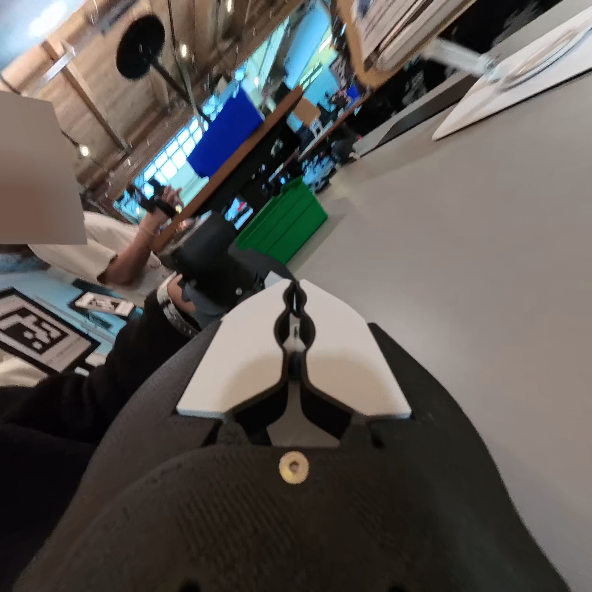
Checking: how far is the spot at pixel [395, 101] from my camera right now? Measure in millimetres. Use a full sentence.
Looking through the camera, the spot at pixel [395, 101] is about 2049 millimetres away.

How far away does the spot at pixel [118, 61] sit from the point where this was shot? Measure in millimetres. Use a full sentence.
Relative to the camera, the spot at pixel [118, 61] sits at a depth of 1507 millimetres.

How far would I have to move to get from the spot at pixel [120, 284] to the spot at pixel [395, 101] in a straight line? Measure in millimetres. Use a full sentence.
Taking depth into account, the spot at pixel [120, 284] and the spot at pixel [395, 101] are 2419 millimetres apart.

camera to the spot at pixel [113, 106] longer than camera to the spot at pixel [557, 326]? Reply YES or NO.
YES

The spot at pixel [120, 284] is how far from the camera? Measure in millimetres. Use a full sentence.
The depth of the spot at pixel [120, 284] is 989 millimetres.

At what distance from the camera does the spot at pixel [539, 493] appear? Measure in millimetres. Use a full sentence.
The distance from the camera to the spot at pixel [539, 493] comes out to 101 millimetres.

